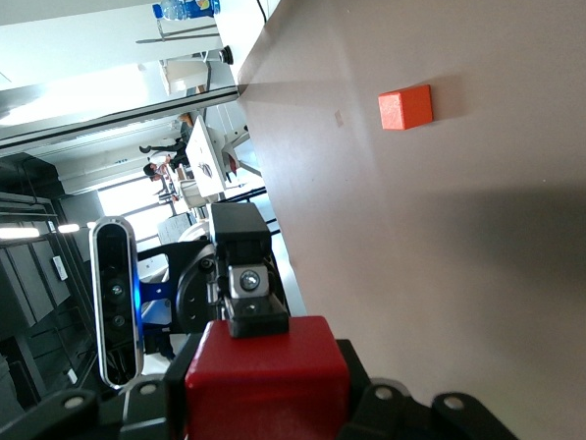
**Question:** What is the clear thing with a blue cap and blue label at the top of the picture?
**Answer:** It looks like a plastic water bottle.

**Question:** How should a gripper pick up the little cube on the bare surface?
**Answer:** Line the jaws up with two opposite flat sides and close them gently.

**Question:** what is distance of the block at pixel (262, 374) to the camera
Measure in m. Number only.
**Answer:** 0.119

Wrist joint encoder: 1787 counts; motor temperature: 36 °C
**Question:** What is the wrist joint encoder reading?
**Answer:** 1787 counts

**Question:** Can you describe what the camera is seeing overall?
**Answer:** The view is turned sideways and shows a plain, mostly bare surface with a small object resting on it. Robot hardware with black and red parts fills the bottom of the picture. Behind it is a bright room with white furniture, windows and a person in the background.

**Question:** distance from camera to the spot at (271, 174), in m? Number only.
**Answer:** 1.278

